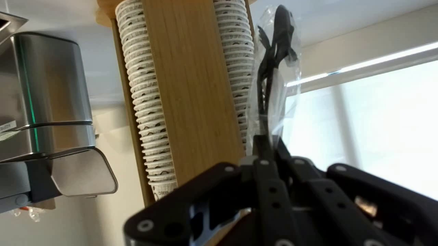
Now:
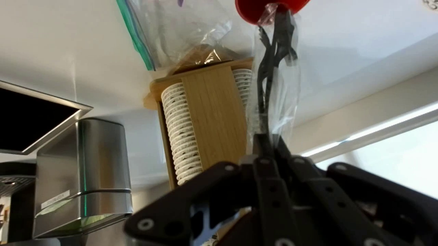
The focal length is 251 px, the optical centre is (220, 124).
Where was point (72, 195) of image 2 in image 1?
[20, 127]
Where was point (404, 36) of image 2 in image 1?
out of view
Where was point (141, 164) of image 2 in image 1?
[111, 84]
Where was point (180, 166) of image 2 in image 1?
[140, 109]
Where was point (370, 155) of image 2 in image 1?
[357, 90]
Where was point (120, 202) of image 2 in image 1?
[80, 135]
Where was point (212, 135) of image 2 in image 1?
[178, 75]
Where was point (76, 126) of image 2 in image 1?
[12, 42]
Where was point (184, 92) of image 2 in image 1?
[144, 13]
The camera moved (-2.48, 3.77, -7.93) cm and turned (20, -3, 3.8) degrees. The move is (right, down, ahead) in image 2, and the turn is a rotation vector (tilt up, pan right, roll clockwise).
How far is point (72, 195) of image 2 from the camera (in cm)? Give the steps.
Match in image 1: (20, 127)
Lens distortion: small
Without the rotation = (20, 127) rotated by (-20, 3, -3.8) degrees = (30, 231)
Shift in x = 30 − 72 = -42 px
Pixels from centre = 30 − 220 = -190 px
Depth = (focal length × move right − pixels from centre × move ahead) ÷ shift = (251 × (-2.48) − (-190) × (-7.93)) ÷ (-42) = (-622.48 − 1506.7) ÷ (-42) = -2129.18 ÷ (-42) = 50.7 cm
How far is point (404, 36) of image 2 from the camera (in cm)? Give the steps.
Match in image 1: out of view, so can't triangulate
Depth by eye ≈ 59.5 cm
